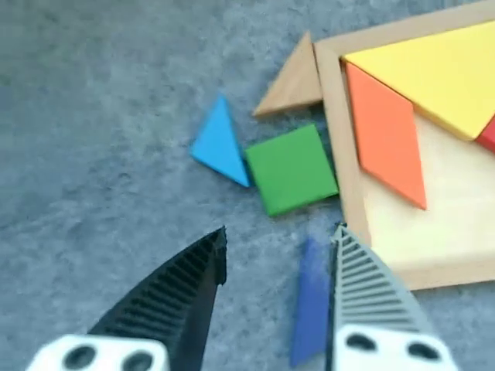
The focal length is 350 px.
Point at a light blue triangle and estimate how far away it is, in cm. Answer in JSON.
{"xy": [215, 148], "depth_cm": 17.3}
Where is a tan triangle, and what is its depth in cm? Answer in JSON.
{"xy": [295, 89], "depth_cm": 16.4}
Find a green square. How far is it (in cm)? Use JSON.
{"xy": [292, 174], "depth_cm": 16.6}
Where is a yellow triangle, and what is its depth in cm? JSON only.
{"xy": [442, 71], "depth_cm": 15.2}
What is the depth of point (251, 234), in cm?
17.8
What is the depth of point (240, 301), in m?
0.180
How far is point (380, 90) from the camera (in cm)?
15.7
